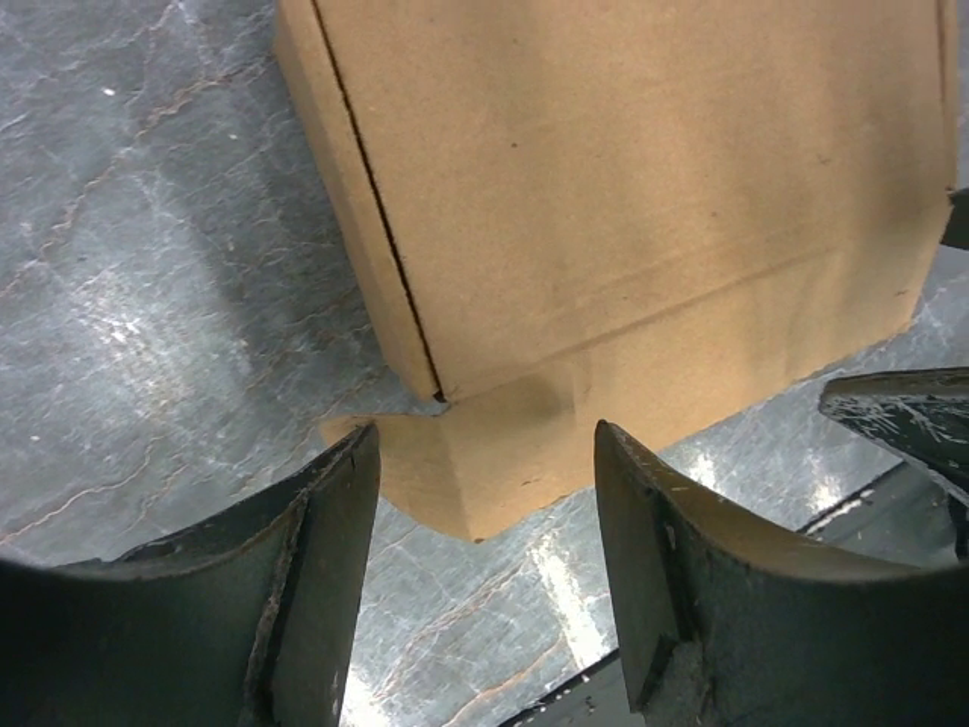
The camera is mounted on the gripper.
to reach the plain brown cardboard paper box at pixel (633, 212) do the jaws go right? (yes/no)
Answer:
yes
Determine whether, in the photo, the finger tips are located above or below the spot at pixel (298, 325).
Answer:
below
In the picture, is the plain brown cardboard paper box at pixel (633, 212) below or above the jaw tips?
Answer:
above
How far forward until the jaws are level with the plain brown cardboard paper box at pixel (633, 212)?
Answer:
approximately 4.3 cm
